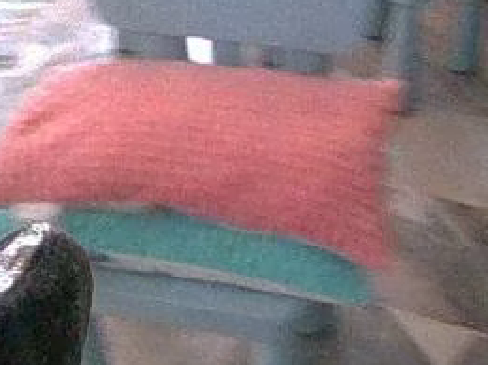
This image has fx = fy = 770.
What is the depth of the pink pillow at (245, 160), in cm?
81.8
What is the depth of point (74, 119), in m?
0.81
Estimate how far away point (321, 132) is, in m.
0.80
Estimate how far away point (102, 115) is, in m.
0.81
